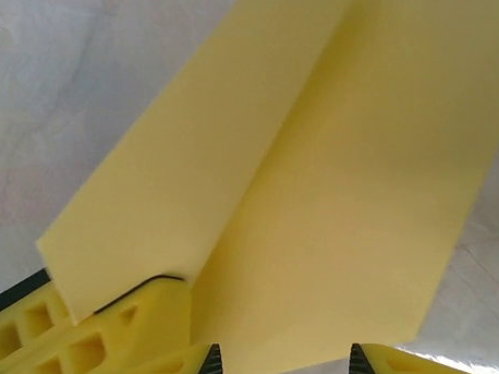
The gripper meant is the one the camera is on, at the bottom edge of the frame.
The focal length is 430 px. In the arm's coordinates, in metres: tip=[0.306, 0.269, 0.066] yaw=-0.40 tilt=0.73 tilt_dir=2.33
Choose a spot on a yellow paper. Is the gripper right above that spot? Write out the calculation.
Yellow paper: pixel (328, 262)
Spot straight below the gripper: (393, 289)
Error right in the picture ~ -0.024 m
Error up in the picture ~ 0.005 m
Picture right, in the arm's axes = (cos(yaw), sin(yaw)) = (cos(-0.40), sin(-0.40)) = (0.921, -0.389)
Picture up, in the arm's axes = (-sin(yaw), cos(yaw)) = (0.389, 0.921)
Move = error right * picture right + error up * picture up = -0.024 * (0.921, -0.389) + 0.005 * (0.389, 0.921) = (-0.020, 0.014) m
Goal = tip + move = (0.306, 0.269) + (-0.020, 0.014) = (0.286, 0.283) m
Length of the move = sqrt((-0.020)**2 + 0.014**2) = 0.024 m
Lined up (within 0.02 m)? 0.024 >= 0.02, so no
